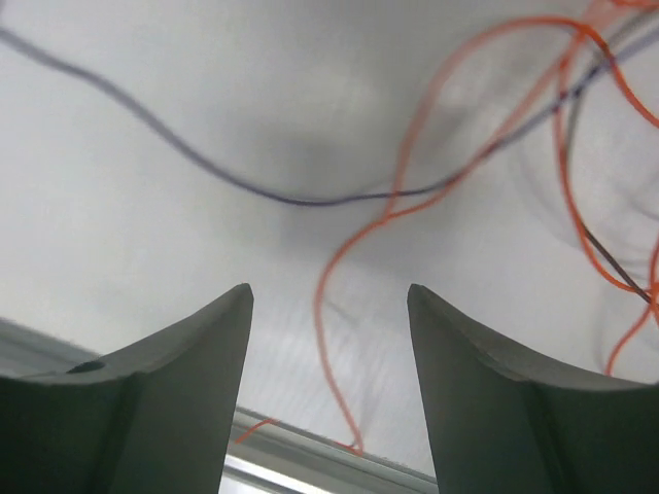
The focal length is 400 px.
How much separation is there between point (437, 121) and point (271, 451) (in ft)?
0.682

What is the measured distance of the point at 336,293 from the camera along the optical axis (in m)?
0.197

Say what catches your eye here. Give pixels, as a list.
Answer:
- red-orange cable [406, 150]
- black-blue cable [258, 189]

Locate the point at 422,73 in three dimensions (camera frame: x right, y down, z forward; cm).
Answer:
(3.4, -6.6, 15.7)

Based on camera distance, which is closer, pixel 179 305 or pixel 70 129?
pixel 70 129

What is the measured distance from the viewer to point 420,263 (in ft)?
0.610

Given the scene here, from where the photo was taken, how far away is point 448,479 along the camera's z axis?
0.102 m

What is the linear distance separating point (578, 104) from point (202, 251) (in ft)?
0.566

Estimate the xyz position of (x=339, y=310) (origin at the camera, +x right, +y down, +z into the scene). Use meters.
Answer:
(0.002, 0.032, 0.200)

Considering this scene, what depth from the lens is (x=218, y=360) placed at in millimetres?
110

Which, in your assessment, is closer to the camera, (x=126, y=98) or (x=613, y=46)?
(x=613, y=46)

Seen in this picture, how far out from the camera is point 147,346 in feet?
0.293

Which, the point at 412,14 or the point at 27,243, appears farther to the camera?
the point at 27,243

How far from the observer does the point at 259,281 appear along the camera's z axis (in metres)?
0.200

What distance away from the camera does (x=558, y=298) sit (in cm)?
18.4

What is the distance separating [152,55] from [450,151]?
0.423 ft

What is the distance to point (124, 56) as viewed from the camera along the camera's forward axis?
0.168 m

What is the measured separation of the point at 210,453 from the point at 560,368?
8.5 centimetres
